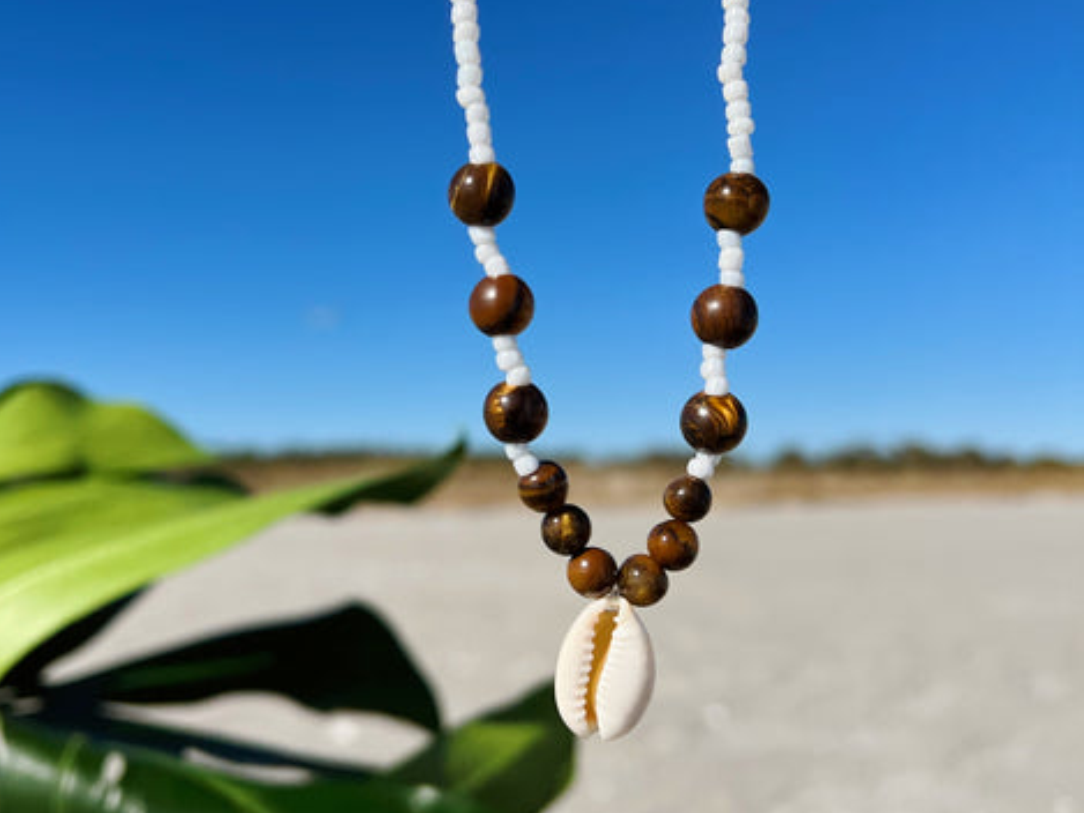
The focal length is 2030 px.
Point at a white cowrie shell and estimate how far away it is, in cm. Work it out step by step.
Pixel: (604, 670)
Endpoints: (597, 735), (615, 597)
Size in the image = √((615 − 597)² + (735 − 597)²) = 139 px
Actual size ≈ 1.8 cm
Depth = focal length × actual size ÷ size in the image = 2030 × 1.8 ÷ 139 = 26.3 cm
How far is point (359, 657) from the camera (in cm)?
33.4
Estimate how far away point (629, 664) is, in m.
0.259
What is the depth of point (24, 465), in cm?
32.2
